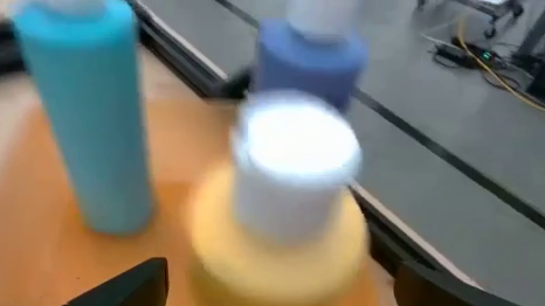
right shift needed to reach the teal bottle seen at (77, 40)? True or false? false
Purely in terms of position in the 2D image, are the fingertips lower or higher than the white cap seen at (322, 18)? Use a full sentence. In the 2D image, the fingertips appear lower than the white cap seen at (322, 18).
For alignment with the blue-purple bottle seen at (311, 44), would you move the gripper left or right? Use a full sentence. From the hand's current position, the blue-purple bottle seen at (311, 44) is to the right.
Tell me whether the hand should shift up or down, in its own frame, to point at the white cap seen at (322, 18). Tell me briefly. It's up in the gripper's frame.
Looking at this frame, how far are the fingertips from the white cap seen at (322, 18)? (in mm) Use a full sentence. From the fingertips, the distance to the white cap seen at (322, 18) comes to 109 millimeters.
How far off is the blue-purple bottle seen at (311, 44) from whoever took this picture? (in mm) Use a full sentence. Along the camera's viewing axis, the blue-purple bottle seen at (311, 44) is 162 millimeters out.
